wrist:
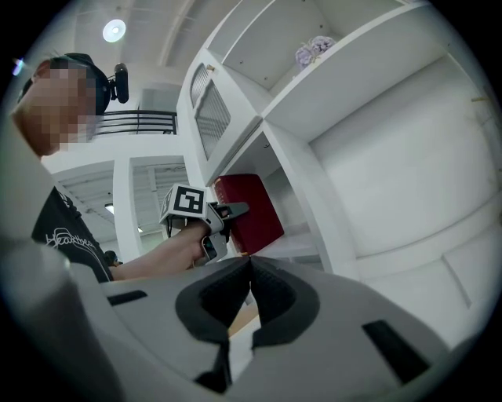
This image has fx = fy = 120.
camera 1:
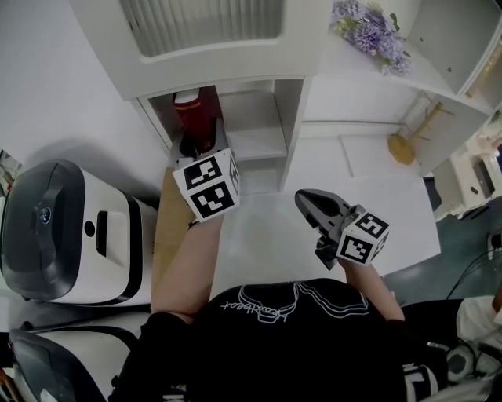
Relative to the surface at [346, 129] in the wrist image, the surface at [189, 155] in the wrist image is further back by 1030 millimetres.
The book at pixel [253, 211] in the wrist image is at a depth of 331 millimetres.
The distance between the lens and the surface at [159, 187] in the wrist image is 2153 millimetres.
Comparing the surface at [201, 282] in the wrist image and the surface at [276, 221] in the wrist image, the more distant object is the surface at [276, 221] in the wrist image.
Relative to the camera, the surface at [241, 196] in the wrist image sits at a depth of 325 millimetres.
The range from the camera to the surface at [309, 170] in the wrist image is 234 millimetres.
